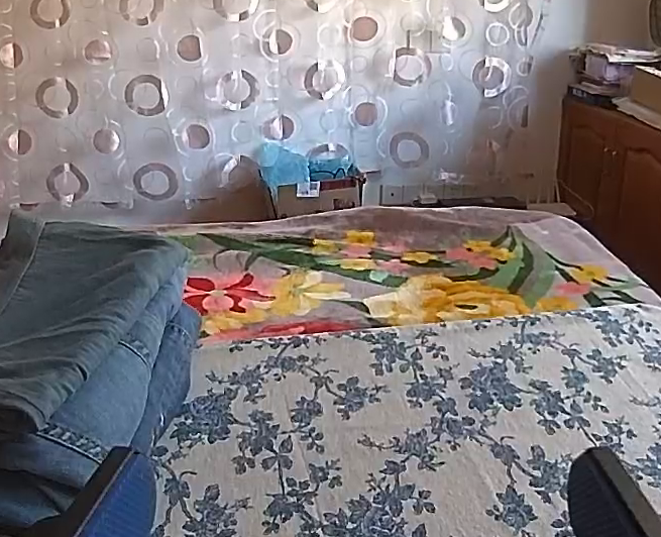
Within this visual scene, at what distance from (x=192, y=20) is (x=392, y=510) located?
6.242 ft

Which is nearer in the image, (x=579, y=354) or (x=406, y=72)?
(x=579, y=354)

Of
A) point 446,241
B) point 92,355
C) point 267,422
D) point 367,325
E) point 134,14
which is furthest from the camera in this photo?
point 134,14

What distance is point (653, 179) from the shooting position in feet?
5.849

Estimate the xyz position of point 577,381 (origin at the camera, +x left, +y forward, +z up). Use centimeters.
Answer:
(-20.1, 47.7, -9.1)

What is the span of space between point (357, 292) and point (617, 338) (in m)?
0.724

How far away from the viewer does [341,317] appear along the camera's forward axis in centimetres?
112.3

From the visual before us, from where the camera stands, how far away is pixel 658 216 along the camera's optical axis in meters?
1.771

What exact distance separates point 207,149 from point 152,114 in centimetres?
22.6

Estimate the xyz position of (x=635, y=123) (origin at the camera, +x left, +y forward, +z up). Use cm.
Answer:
(-98.4, 183.2, 48.3)

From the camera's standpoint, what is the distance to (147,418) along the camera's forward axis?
0.381 metres

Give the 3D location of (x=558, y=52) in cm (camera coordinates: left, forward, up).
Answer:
(-84.4, 214.4, 81.8)

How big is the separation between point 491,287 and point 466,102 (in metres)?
1.123

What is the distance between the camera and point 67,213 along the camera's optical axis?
2.078 metres

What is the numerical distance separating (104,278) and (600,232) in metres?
2.028

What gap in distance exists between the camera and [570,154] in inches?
87.61

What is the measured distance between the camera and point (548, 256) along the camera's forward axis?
1.381 m

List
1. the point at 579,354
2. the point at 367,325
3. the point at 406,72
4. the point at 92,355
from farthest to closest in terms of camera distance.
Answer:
the point at 406,72
the point at 367,325
the point at 579,354
the point at 92,355

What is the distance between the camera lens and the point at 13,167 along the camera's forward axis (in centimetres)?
197.8

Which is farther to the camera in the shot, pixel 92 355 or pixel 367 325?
pixel 367 325

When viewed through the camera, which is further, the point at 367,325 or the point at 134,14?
the point at 134,14

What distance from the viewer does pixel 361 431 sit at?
0.429 m

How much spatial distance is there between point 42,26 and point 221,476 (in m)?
1.941
